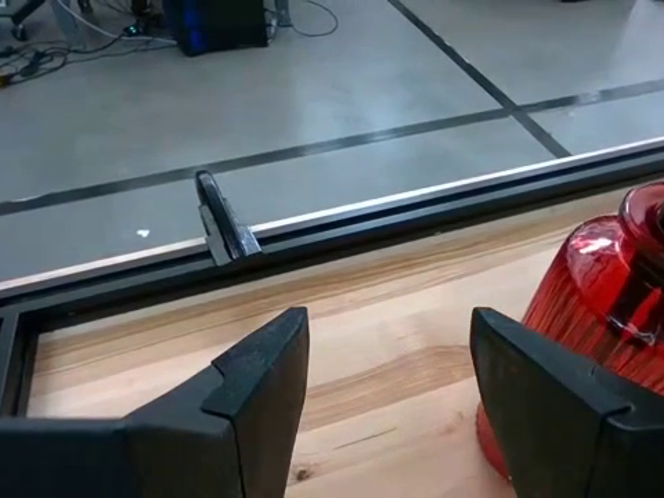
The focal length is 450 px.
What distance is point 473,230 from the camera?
285 mm

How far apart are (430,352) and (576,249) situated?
0.121 metres

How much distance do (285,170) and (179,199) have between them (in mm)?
403

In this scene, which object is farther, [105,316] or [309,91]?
[309,91]

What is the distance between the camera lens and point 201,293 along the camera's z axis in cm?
25.7

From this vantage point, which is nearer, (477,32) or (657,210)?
(657,210)

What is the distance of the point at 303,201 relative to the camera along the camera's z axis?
1612mm

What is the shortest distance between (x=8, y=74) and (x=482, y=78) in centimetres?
235.8

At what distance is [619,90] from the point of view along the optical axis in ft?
6.871

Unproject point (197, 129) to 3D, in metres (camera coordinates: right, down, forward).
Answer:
(-0.573, -0.511, 1.944)

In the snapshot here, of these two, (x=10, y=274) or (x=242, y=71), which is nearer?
(x=10, y=274)

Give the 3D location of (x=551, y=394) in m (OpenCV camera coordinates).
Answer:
(0.035, 0.023, 0.069)

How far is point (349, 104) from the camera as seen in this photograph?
6.754 feet

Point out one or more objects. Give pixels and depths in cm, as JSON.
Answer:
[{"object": "red vase", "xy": [641, 339], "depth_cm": 10.3}]

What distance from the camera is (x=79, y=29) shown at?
2589 mm

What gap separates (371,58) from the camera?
235.7cm

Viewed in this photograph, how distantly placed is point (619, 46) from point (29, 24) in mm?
3393

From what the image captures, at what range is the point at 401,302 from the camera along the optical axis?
0.819 feet
